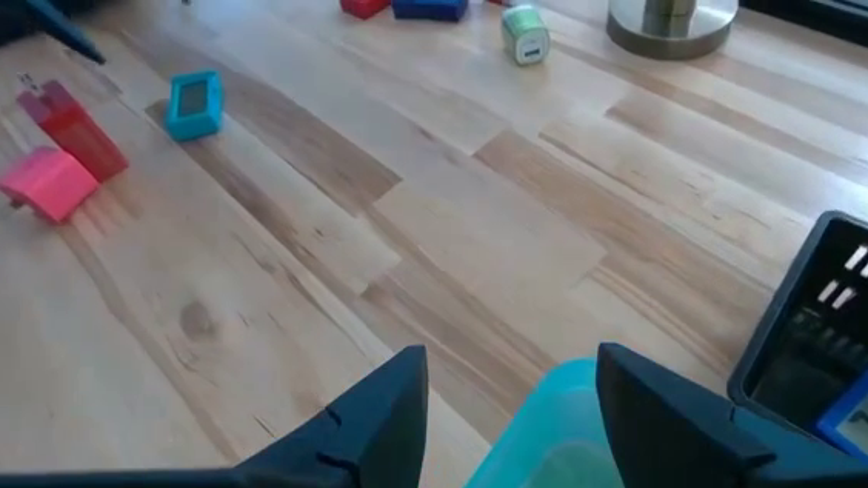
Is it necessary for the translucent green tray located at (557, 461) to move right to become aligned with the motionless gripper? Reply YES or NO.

NO

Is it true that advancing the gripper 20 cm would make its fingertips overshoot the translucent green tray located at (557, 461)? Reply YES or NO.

YES

